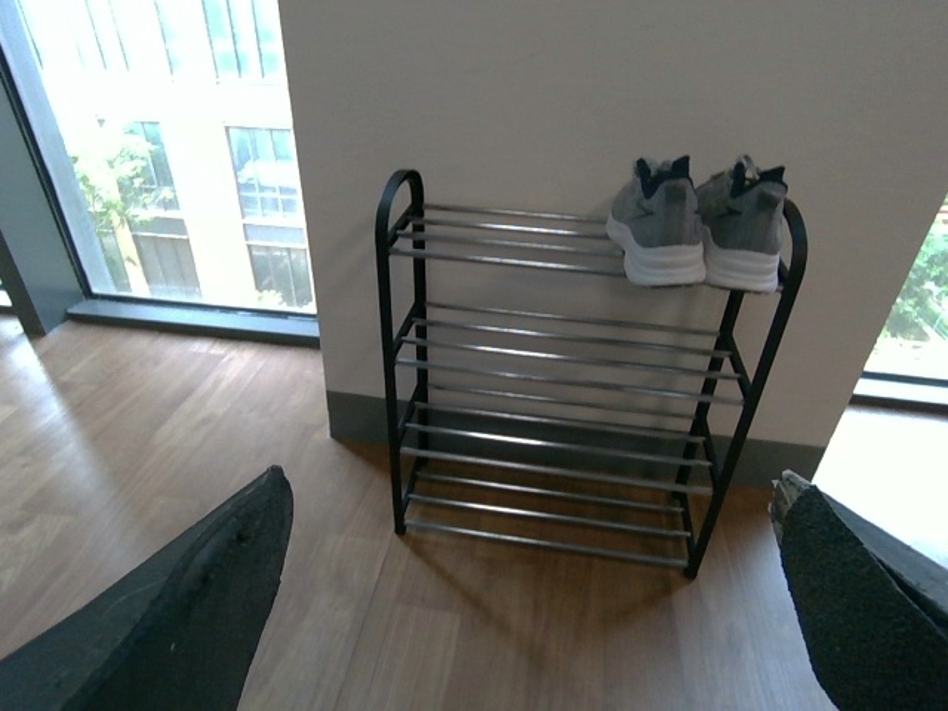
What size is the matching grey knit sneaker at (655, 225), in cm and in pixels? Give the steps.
Real size ≈ 12.8 cm
Edge pixels: (652, 162), (659, 285)
Size in the image = √((659 - 652)² + (285 - 162)²) = 123 px
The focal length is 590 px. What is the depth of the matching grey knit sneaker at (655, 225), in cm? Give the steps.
Depth = focal length · real size / size in the image = 590 · 12.8 / 123 = 61.4 cm
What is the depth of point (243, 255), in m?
1.458
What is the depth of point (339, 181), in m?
0.852
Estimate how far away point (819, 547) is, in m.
0.085
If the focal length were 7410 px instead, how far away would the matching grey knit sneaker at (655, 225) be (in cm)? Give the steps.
Depth = focal length · real size / size in the image = 7410 · 12.8 / 123 = 771.1 cm
